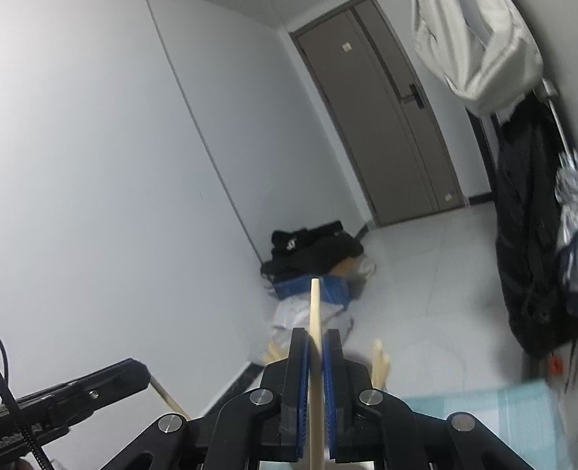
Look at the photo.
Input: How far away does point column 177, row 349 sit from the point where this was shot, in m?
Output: 1.066 meters.
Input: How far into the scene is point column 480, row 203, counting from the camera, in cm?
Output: 207.2 centimeters.
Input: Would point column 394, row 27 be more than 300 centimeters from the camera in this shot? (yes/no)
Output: No.
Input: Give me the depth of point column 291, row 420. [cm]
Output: 6.8 centimeters.
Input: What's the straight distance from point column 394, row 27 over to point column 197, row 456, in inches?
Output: 105.0 inches.
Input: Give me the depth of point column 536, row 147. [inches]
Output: 12.1 inches.
